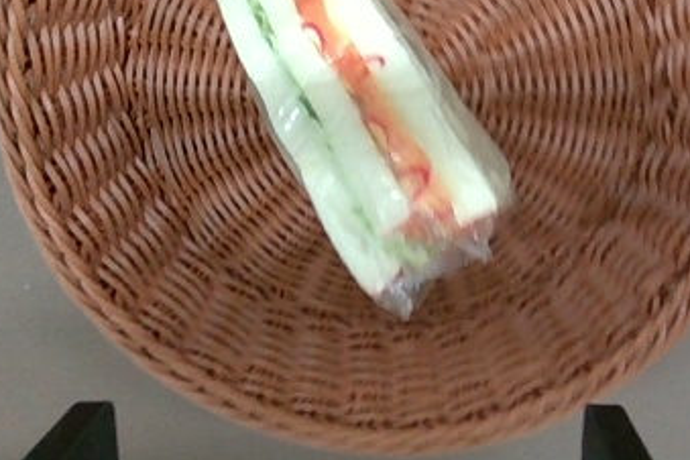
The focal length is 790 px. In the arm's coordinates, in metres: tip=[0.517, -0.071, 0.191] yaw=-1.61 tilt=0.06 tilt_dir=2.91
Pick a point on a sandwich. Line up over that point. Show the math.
Sandwich: at (359, 106)
Where the gripper would land: (372, 301)
Offset right in the image ≈ -0.005 m
Offset up in the image ≈ 0.050 m
Image right, in the arm's axes = (cos(yaw), sin(yaw)) = (cos(-1.61), sin(-1.61)) = (-0.039, -0.999)
Image up, in the arm's axes = (-sin(yaw), cos(yaw)) = (0.999, -0.039)
Move = offset right × image right + offset up × image up = -0.005 × (-0.039, -0.999) + 0.050 × (0.999, -0.039) = (0.050, 0.003) m
Target = tip + move = (0.517, -0.071) + (0.050, 0.003) = (0.567, -0.068) m
Distance to move = √(0.050² + 0.003²) = 0.050 m
Lined up already (within 0.02 m)? 0.050 ≥ 0.02, so no
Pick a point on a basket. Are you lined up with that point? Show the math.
Basket: at (640, 198)
Where the gripper would land: (372, 301)
Offset right in the image ≈ 0.106 m
Offset up in the image ≈ -0.002 m
Image right, in the arm's axes = (cos(yaw), sin(yaw)) = (cos(-1.61), sin(-1.61)) = (-0.039, -0.999)
Image up, in the arm's axes = (-sin(yaw), cos(yaw)) = (0.999, -0.039)
Move = offset right × image right + offset up × image up = 0.106 × (-0.039, -0.999) + (-0.002) × (0.999, -0.039) = (-0.006, -0.106) m
Target = tip + move = (0.517, -0.071) + (-0.006, -0.106) = (0.511, -0.177) m
Distance to move = √((-0.006)² + (-0.106)²) = 0.106 m
Lined up (within 0.02 m)? 0.106 ≥ 0.02, so no
